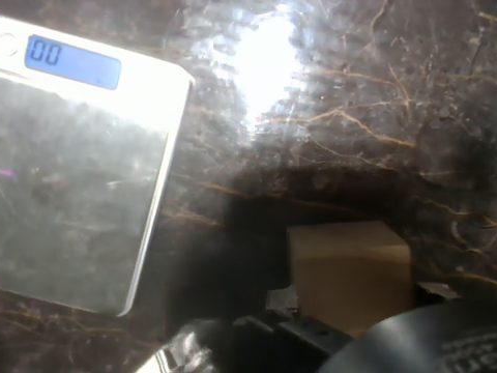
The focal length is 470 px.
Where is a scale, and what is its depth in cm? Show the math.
Pixel: (63, 104)
Edge pixels: (12, 291), (78, 38)
Apparent size = sqrt((78 - 12)^2 + (291 - 38)^2) = 261 px
True size: about 12.4 cm
Depth = focal length * true size / apparent size = 470 * 12.4 / 261 = 22.3 cm
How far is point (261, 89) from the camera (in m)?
0.230
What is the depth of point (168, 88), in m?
0.224
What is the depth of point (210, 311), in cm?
24.5
